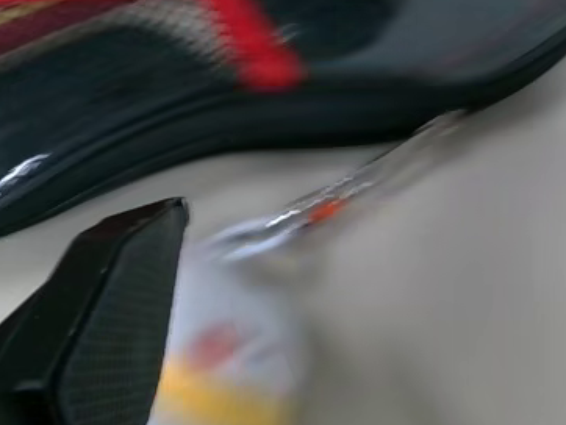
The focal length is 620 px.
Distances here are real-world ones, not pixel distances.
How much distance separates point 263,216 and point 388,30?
0.214 feet

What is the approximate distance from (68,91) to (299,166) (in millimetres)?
66

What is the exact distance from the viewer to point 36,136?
166 millimetres

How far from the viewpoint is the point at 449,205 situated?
17.0cm

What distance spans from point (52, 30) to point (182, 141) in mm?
48

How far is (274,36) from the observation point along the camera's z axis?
6.83 inches

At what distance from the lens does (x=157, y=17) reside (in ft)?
0.568

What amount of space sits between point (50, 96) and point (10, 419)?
123 mm

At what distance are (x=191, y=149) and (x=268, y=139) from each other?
0.84 inches

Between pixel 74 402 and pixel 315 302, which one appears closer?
pixel 74 402

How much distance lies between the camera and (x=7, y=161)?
16.5cm

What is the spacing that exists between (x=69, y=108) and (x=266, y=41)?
0.186 feet

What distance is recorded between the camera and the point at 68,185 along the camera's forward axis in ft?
0.542

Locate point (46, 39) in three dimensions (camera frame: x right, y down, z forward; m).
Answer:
(-0.065, -0.048, 0.171)

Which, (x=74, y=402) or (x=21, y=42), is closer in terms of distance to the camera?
(x=74, y=402)

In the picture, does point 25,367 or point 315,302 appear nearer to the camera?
point 25,367

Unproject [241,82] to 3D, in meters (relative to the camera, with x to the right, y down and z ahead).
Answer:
(-0.011, -0.036, 0.168)

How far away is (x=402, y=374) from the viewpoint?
15.6cm

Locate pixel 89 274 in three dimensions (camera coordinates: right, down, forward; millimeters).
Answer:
(-22, 7, 74)

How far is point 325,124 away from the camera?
6.79 inches

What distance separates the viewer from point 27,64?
0.556ft
